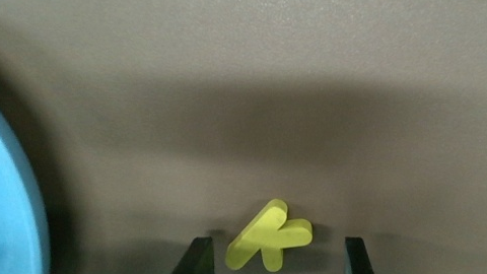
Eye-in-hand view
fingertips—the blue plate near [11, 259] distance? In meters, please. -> Roughly 0.106 m
